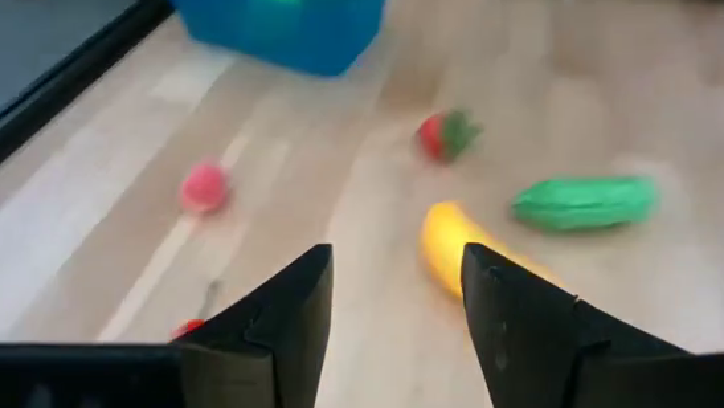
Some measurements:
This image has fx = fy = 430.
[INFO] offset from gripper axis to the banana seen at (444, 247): 4 centimetres to the right, 6 centimetres down
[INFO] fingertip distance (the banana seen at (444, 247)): 14 centimetres
